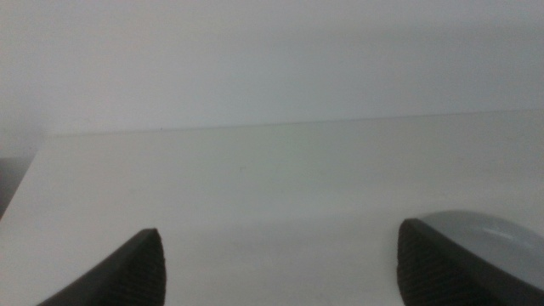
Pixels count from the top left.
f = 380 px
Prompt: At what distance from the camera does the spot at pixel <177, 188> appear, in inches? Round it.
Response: approx. 20in

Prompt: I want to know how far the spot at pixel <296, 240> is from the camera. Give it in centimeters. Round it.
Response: approx. 43cm

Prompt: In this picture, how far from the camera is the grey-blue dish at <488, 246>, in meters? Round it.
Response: approx. 0.42m

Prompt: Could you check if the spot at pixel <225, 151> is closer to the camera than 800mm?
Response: yes

